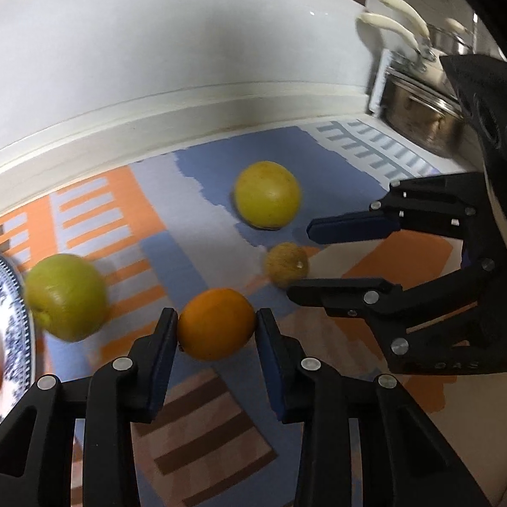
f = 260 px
- Ignoring how they appear in the image, which is smaller: the yellow fruit located at <267, 195> or the orange located at <215, 325>?
[A] the orange
[B] the yellow fruit
- [A]
- If the yellow fruit located at <267, 195> were picked up and set down at the steel pot located at <418, 120>, which way would it have moved across the image: left or right?
[A] left
[B] right
- [B]
- Look at the green apple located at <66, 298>: is the yellow fruit located at <267, 195> to its left or its right in the photo?
[A] right
[B] left
- [A]
- In this wrist-camera shot, is the orange located at <215, 325> to the right or the left of the green apple?
[A] right
[B] left
- [A]
